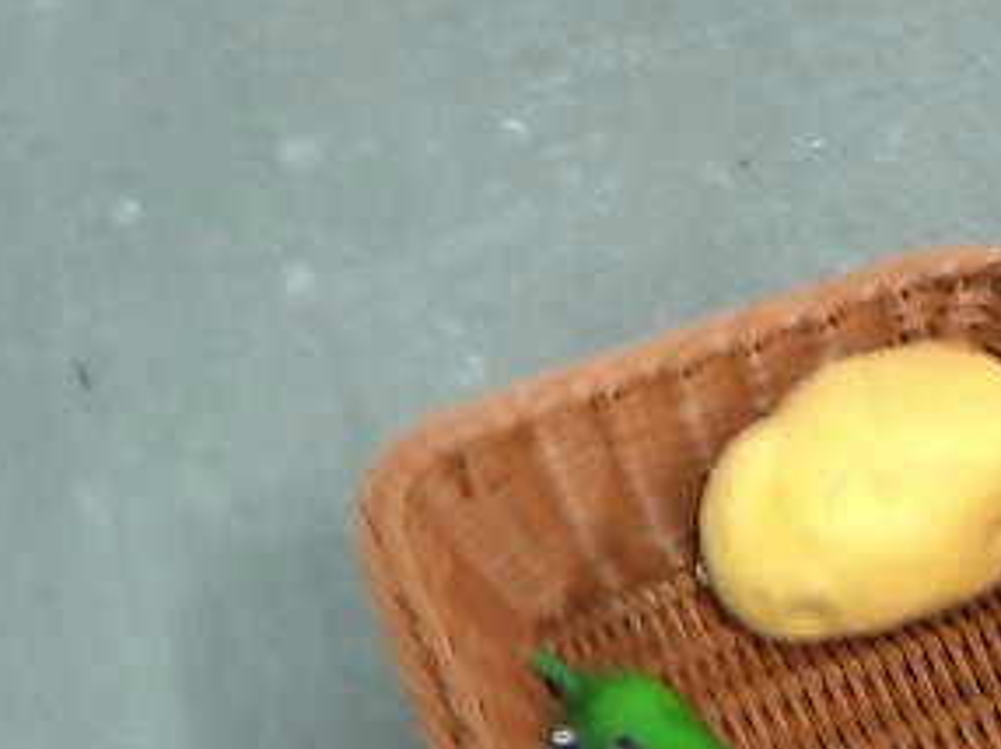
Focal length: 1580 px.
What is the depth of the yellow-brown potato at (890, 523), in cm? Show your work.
Physical size ≈ 6.3 cm
Edges: (833, 366), (923, 613)
Apparent size = sqrt((923 - 833)^2 + (613 - 366)^2) = 263 px
Depth = focal length * physical size / apparent size = 1580 * 6.3 / 263 = 37.8 cm
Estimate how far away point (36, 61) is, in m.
0.66
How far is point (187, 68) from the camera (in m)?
0.64
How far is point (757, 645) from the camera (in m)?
0.41
